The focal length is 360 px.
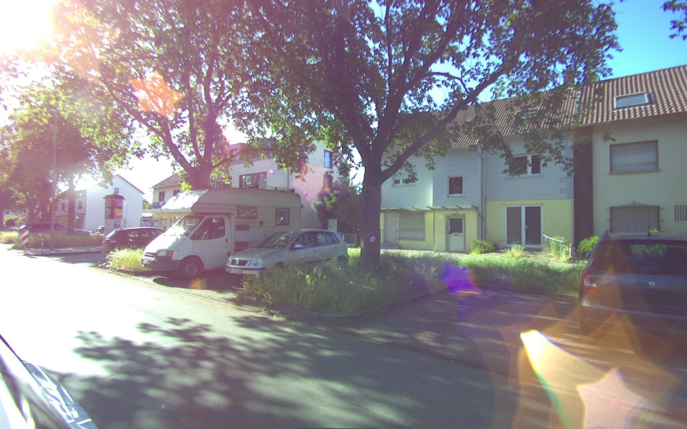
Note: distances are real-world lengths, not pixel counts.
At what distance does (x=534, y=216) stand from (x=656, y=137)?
8127mm

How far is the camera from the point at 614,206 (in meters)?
17.2

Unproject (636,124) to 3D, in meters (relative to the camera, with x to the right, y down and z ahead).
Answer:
(14.05, -4.04, 16.79)

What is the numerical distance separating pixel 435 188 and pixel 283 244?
1365 centimetres

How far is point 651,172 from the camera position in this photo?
16.4 metres

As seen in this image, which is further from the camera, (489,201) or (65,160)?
(65,160)

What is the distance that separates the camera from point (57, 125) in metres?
24.0

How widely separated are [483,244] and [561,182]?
4948 millimetres

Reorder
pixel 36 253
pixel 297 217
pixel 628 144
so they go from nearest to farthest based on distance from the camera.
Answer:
pixel 297 217 → pixel 628 144 → pixel 36 253

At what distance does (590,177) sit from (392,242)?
11.7 meters

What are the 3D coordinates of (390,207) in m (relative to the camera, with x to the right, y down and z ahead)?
(3.60, -0.40, 24.58)

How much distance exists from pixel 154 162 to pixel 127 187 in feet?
196

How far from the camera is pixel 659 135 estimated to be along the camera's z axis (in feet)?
53.4

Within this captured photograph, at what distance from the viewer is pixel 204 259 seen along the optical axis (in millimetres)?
10597

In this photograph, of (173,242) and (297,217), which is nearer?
(173,242)

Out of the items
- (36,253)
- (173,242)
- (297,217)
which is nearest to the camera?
(173,242)

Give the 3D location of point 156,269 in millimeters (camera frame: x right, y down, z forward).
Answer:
(-5052, 1529, 9930)

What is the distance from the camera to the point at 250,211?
1199 centimetres

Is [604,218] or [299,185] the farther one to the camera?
[299,185]

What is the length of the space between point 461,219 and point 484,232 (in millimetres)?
1464

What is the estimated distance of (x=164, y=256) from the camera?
1020cm

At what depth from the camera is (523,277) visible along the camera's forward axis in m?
9.13

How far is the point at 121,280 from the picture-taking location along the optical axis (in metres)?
10.6
